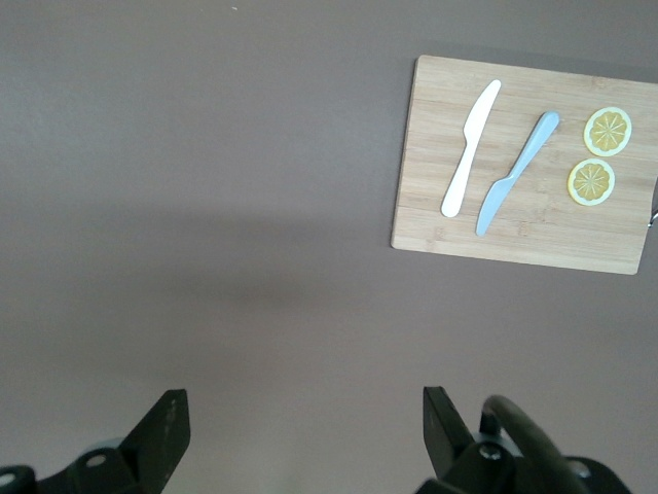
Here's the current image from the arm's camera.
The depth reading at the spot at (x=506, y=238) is 51.6 cm.
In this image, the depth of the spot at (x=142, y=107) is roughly 49.7 cm.
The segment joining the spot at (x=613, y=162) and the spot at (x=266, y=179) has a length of 44.2 cm.
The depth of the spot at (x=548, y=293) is 54.0 cm.
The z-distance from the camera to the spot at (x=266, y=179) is 51.3 cm.
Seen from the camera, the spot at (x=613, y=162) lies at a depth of 50.0 cm.
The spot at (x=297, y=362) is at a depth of 55.5 cm.
